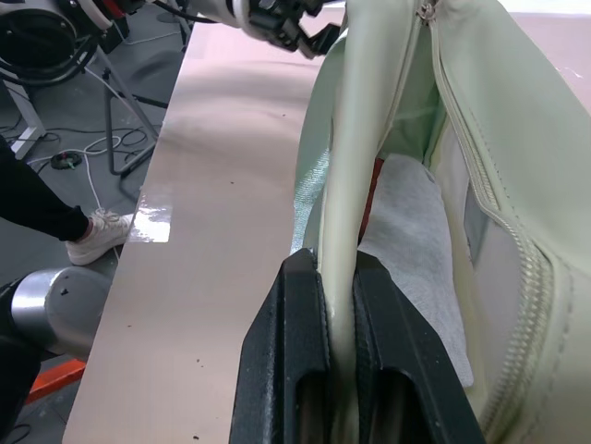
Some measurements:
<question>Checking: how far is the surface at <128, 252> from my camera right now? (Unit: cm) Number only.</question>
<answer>26.4</answer>
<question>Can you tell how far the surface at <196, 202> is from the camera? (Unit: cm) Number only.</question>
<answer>29.9</answer>
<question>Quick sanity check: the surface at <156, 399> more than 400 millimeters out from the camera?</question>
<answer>no</answer>
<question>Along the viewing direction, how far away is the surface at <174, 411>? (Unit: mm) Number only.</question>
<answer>184</answer>
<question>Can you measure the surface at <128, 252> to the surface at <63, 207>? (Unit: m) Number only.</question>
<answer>0.972</answer>
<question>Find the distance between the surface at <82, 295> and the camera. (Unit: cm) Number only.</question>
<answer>35.3</answer>
